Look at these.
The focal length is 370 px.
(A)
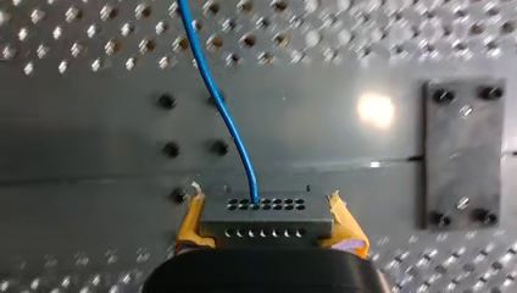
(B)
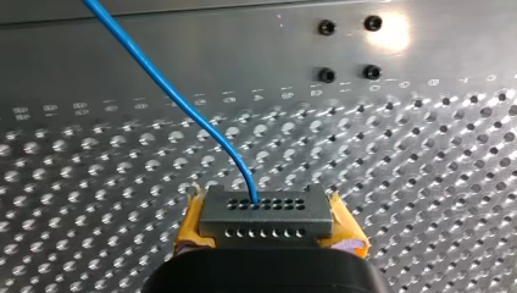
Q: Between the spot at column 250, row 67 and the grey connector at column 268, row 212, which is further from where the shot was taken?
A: The spot at column 250, row 67
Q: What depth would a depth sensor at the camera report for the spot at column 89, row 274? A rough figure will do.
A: 298mm
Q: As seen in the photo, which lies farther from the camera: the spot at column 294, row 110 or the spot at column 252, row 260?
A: The spot at column 294, row 110
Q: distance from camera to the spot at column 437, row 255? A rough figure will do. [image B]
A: 305mm
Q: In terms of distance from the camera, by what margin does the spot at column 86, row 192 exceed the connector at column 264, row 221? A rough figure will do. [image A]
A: 120mm
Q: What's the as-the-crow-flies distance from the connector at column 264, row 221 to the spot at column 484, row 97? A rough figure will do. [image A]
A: 191mm
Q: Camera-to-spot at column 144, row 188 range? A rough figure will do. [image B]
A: 271mm
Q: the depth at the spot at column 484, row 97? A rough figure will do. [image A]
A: 230mm
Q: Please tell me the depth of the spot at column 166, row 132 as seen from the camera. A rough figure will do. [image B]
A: 256mm
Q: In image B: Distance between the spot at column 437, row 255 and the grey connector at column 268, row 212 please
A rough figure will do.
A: 245mm
